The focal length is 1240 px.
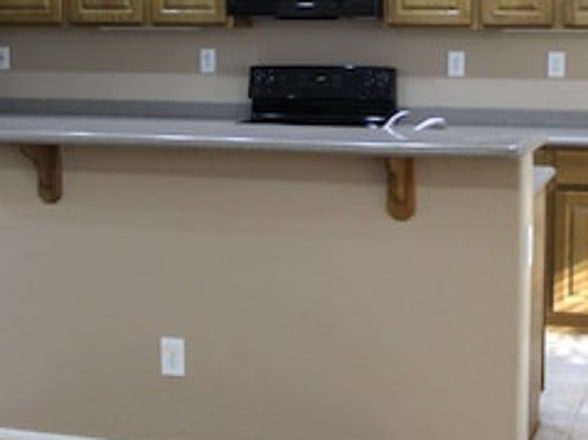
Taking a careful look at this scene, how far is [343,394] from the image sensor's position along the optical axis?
3705mm

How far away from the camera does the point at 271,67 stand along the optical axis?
608cm

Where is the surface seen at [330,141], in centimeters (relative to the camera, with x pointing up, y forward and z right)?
(22, 342, 10)

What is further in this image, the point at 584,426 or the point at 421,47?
the point at 421,47

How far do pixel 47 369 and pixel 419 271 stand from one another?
50.2 inches

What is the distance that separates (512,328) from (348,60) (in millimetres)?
2757

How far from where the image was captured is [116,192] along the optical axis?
152 inches

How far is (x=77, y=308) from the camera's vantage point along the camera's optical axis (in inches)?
156

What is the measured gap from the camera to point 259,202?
3.71 m

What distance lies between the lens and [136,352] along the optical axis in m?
3.92

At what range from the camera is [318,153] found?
3516 mm

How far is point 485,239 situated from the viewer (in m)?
3.48

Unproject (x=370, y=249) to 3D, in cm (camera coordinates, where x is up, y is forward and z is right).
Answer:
(-8, 361, 22)

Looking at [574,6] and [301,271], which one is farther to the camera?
[574,6]

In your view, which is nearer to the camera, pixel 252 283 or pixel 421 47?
pixel 252 283

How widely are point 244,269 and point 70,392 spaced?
736 mm

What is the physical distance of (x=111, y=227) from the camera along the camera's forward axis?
389cm

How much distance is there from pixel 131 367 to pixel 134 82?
2.79 meters

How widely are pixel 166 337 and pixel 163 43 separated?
2810 mm

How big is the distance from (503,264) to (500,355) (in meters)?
0.26

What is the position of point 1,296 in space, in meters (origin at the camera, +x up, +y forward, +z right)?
(-0.24, 4.06, -0.94)
